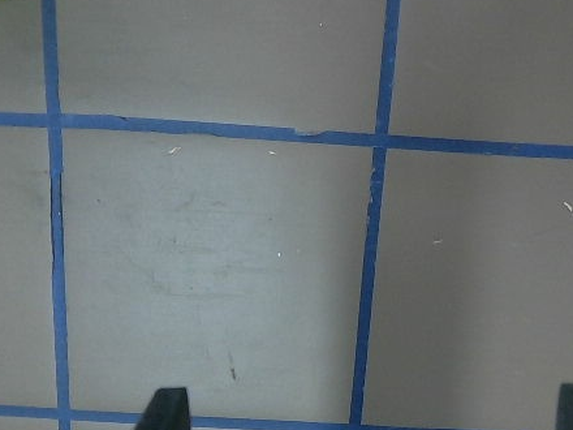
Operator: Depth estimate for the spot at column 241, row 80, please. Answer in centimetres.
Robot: 44.2
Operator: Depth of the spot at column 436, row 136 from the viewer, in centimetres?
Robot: 44.2
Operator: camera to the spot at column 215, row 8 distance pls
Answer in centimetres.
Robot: 43.4
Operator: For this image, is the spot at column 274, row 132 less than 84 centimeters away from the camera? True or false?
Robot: true
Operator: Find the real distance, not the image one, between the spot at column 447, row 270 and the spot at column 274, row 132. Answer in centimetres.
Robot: 16.8
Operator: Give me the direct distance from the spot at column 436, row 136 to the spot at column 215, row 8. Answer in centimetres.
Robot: 18.0
